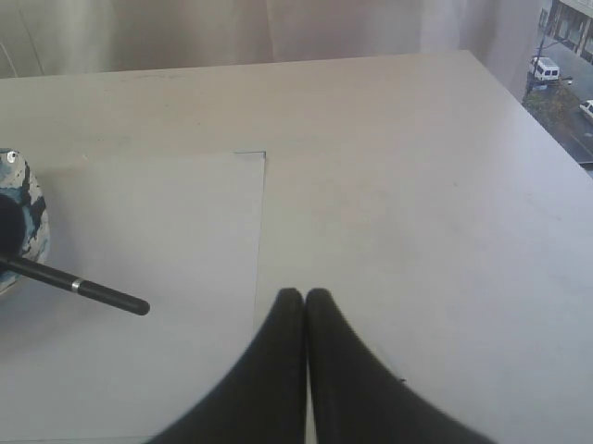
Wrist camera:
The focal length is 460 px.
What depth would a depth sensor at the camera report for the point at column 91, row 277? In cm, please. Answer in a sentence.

The depth at the point at column 91, row 277 is 35 centimetres.

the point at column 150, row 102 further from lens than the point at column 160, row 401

Yes

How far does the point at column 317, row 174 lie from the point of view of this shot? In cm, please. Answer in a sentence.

From the lens, the point at column 317, row 174 is about 45 centimetres away.

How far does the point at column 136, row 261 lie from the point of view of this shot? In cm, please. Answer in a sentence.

The point at column 136, row 261 sits 37 centimetres from the camera.

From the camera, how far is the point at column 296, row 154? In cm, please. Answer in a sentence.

The camera is separated from the point at column 296, row 154 by 48 centimetres.

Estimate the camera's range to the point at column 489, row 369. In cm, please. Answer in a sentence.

The estimated depth of the point at column 489, row 369 from the camera is 28 centimetres.

